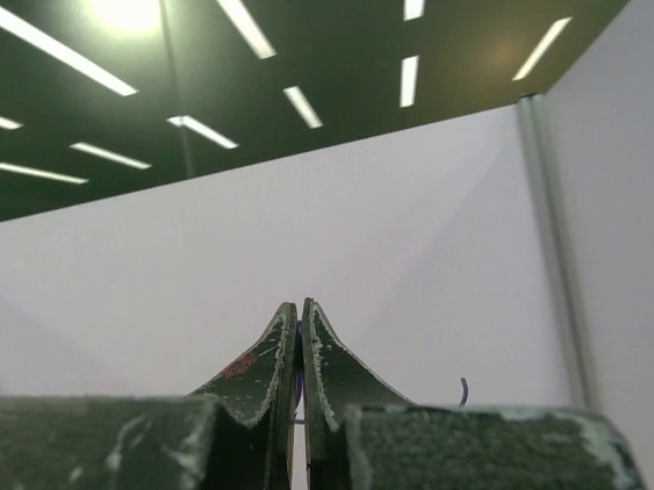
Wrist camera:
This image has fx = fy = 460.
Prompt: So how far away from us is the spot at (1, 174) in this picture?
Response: 282.3 cm

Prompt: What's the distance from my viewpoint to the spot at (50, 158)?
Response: 278.3 cm

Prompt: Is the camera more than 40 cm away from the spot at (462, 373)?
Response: Yes

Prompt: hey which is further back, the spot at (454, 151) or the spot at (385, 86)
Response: The spot at (385, 86)

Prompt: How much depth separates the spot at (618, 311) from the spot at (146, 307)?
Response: 22.8 cm

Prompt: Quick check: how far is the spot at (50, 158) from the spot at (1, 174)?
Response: 36.3 cm

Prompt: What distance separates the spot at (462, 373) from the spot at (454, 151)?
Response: 37.3 cm

